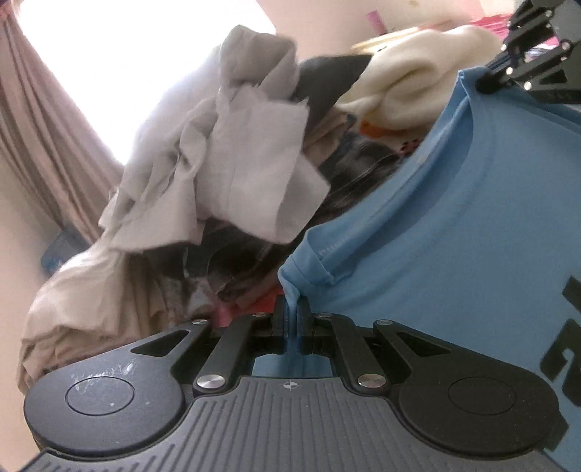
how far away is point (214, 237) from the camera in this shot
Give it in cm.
24.5cm

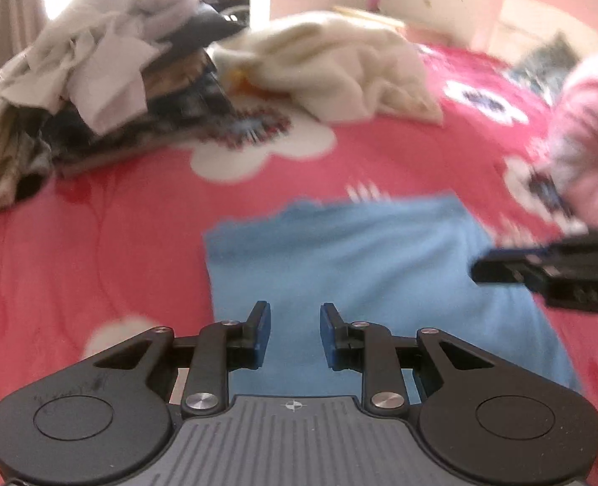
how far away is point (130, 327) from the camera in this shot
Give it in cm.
19.5cm

